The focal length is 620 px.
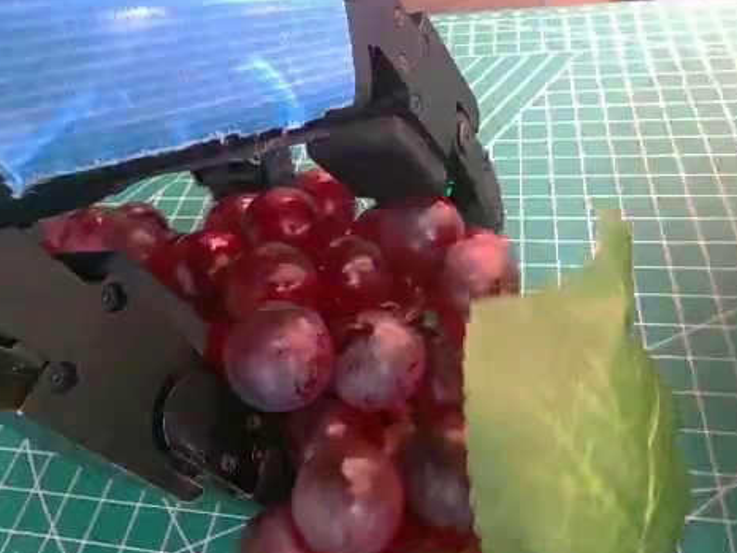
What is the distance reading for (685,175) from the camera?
0.636ft

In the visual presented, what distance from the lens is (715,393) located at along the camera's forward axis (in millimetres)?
143

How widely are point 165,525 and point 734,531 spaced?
0.399 feet

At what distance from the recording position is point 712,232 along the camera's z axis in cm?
17.6

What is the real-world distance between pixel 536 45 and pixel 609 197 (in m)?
0.10

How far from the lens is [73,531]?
0.15 metres

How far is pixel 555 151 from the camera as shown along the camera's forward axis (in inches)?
8.35

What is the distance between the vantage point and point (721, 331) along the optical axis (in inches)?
6.05

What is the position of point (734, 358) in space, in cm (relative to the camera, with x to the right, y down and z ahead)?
(8.6, 1.9, 14.8)

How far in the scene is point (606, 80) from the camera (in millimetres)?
237

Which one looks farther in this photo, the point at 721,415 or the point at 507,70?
the point at 507,70

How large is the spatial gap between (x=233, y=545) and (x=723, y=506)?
104 mm

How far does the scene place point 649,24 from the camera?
0.861 feet

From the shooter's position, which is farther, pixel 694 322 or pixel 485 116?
pixel 485 116

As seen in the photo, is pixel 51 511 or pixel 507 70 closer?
pixel 51 511

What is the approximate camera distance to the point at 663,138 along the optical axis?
20.8 centimetres

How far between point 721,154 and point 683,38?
7.8 centimetres

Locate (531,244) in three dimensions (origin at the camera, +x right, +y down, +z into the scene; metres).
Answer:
(0.048, -0.009, 0.184)

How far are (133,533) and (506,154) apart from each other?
161 millimetres

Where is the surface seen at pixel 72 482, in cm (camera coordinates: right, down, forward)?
(-7.5, 5.2, 15.6)

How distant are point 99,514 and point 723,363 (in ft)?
0.50
